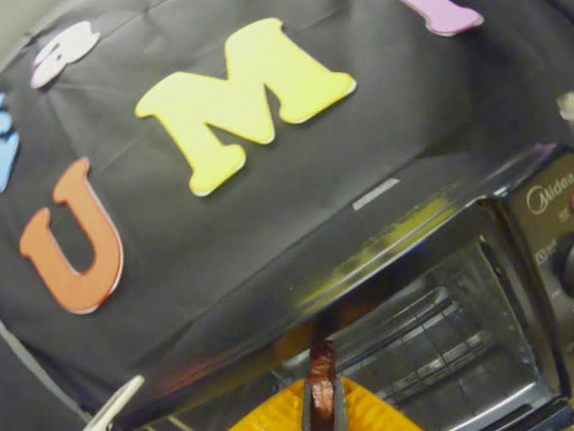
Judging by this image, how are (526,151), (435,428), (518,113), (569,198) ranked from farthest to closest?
(518,113) > (435,428) > (526,151) > (569,198)

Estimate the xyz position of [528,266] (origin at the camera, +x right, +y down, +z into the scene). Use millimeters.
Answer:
(109, 22, 109)

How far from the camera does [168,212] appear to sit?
54.2 centimetres

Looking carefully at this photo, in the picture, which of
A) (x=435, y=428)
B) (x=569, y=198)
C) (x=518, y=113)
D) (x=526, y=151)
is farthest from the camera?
(x=518, y=113)

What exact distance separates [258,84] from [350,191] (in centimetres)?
27.4

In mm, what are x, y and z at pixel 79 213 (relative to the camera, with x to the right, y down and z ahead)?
(-435, -24, 551)

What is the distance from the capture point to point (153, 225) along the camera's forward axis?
54.2cm

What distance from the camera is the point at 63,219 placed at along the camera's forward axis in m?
0.552

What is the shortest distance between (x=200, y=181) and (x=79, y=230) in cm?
29.7

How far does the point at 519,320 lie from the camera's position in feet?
0.410

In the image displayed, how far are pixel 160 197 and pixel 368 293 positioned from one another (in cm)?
50.5

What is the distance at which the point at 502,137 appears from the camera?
1.481 ft

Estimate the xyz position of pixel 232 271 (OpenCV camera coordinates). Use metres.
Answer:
(-0.096, 0.108, 0.528)

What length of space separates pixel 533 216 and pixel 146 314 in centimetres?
60.7

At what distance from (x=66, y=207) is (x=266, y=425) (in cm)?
67.6

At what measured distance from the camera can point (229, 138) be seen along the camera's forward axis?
529mm

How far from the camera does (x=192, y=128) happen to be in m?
0.536

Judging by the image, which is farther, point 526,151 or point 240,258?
point 240,258

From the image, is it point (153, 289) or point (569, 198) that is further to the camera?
point (153, 289)

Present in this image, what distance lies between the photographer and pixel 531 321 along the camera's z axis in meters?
0.117

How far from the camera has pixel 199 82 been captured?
0.532 m

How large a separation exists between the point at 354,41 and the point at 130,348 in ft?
2.629

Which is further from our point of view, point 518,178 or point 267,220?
point 267,220
